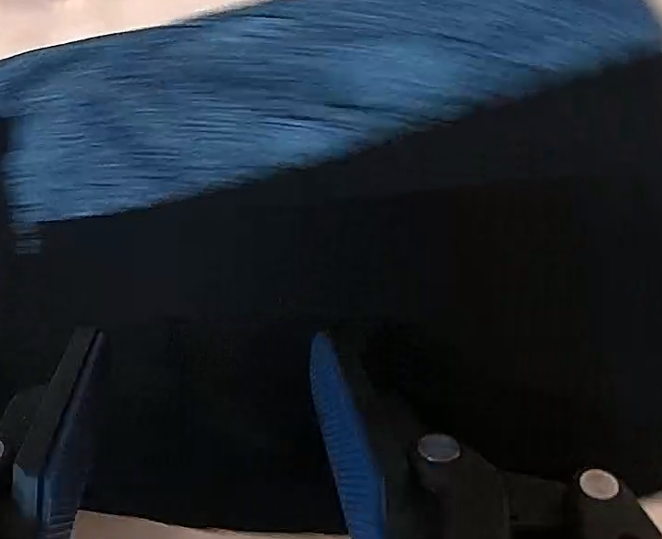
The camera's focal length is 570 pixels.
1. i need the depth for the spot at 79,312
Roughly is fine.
That's 19cm.
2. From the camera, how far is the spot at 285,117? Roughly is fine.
18cm.
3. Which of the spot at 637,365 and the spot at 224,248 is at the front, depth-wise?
It's the spot at 637,365.
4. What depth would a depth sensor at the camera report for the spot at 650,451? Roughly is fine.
15cm from the camera.
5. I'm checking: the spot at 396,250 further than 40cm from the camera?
No.
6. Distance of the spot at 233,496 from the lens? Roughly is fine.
I'd say 17cm.
